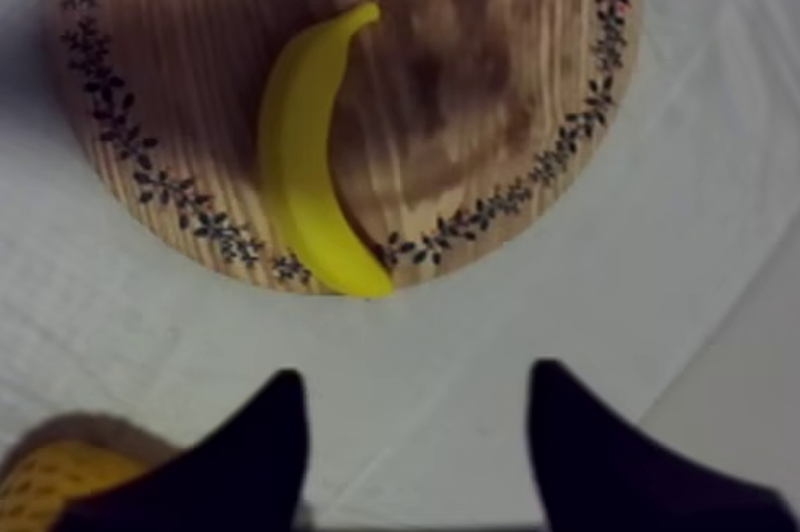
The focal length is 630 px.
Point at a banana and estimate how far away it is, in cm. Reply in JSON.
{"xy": [307, 150], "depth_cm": 26.3}
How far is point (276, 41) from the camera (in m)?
0.271
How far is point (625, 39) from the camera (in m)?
0.324
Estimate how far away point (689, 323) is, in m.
0.469
